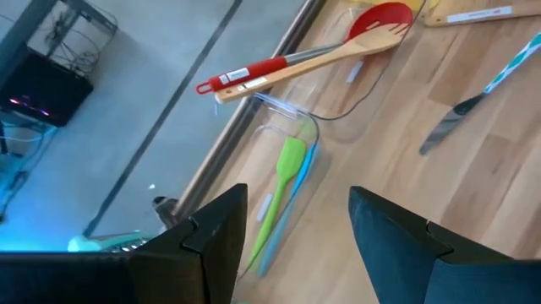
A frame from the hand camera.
distance from camera to the spot at 353,14?
Answer: Roughly 46 cm
Estimate the camera's range to the spot at 210,107.
Answer: Roughly 175 cm
need distance the spot at 125,148 to the spot at 320,23
Answer: Roughly 190 cm
Checking: how far is the spot at 274,67 from the spot at 85,77?
Answer: Roughly 279 cm
